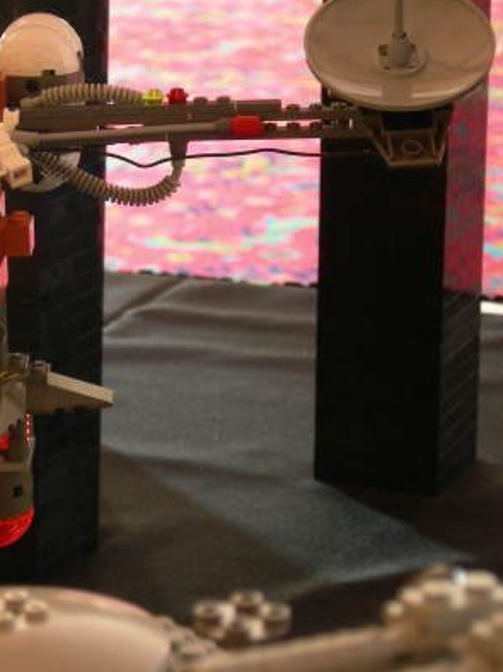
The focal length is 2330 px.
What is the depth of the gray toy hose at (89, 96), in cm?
78.9
